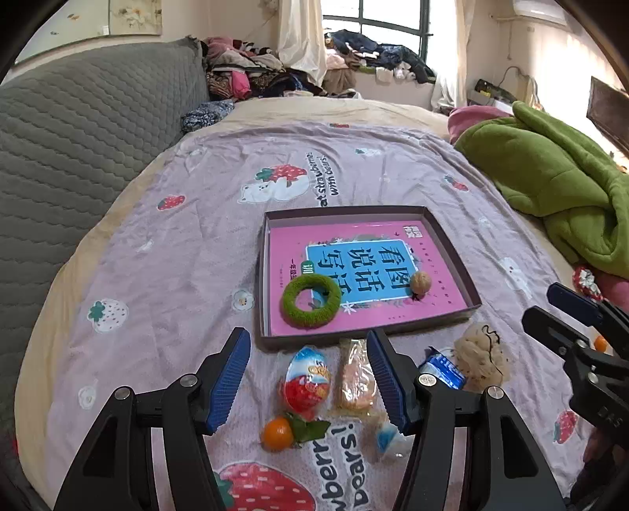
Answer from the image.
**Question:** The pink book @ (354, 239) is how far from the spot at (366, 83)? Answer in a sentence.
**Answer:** It's about 2.596 m.

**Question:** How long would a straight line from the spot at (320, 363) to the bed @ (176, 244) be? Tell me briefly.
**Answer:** Estimated: 0.326 m.

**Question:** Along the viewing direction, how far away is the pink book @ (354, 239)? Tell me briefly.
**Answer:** Around 0.396 m.

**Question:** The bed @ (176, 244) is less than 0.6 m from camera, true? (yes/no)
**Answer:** yes

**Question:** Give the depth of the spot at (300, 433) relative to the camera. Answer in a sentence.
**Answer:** The depth is 0.201 m.

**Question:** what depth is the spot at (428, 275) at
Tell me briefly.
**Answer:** About 0.315 m from the camera.

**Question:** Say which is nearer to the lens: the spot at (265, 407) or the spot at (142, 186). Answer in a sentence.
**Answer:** That's the spot at (265, 407).

